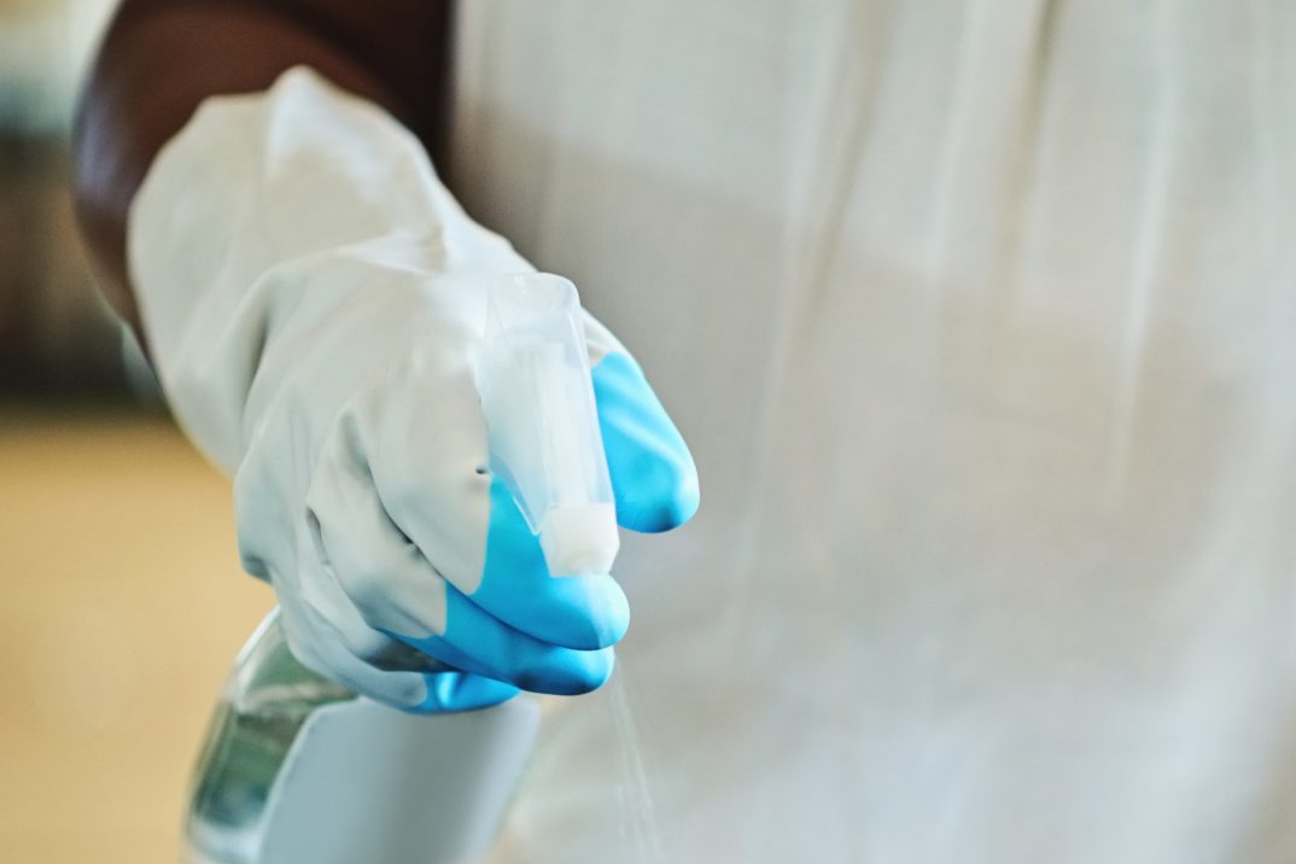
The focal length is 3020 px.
Between the spray bottle at 367,763 and the spray nozzle at 548,420, the object deeper in the scene is the spray bottle.
The estimate for the length of the spray nozzle at 548,420 is 7 centimetres.
